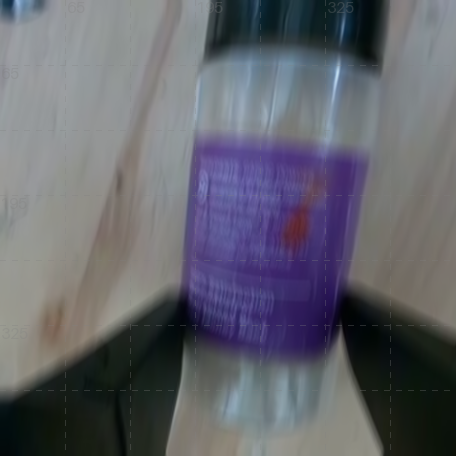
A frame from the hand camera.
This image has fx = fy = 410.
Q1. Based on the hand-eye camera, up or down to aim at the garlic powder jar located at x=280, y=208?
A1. up

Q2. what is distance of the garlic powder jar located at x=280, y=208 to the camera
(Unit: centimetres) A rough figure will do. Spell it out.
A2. nine centimetres

